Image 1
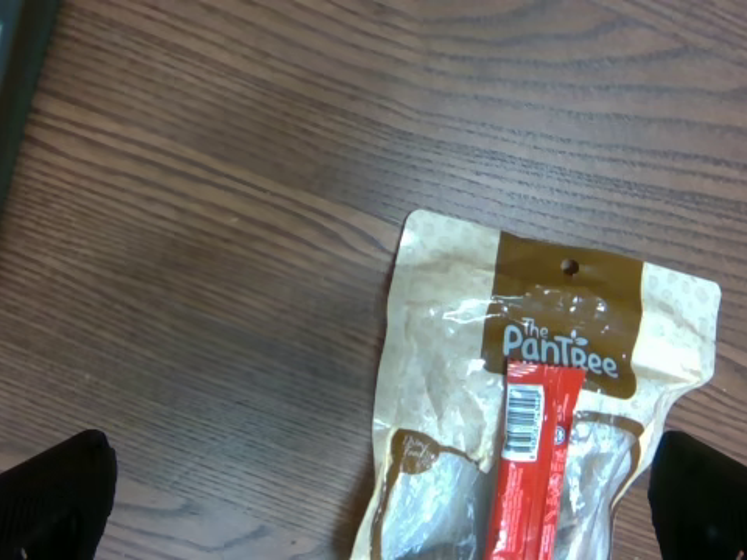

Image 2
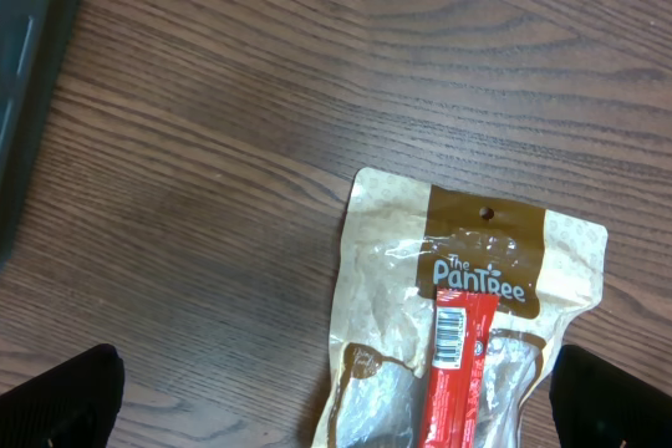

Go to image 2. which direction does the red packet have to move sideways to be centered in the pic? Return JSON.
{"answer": "left"}
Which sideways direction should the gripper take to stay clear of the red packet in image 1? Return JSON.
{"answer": "left"}
